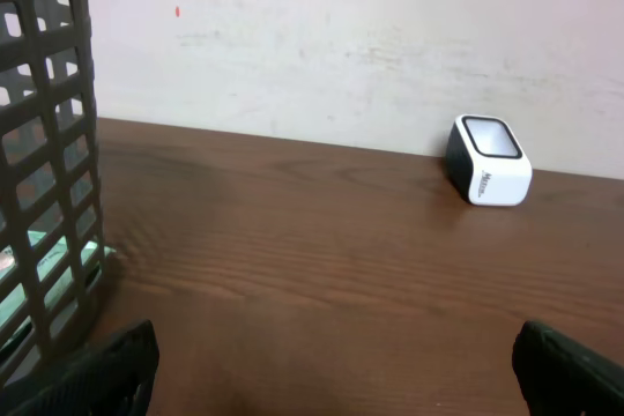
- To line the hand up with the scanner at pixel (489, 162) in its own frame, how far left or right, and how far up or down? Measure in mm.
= right: 198, down: 84
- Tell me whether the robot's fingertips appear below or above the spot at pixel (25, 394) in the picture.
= above
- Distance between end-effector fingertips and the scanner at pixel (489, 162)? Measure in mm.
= 439
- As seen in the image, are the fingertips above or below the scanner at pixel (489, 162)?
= below
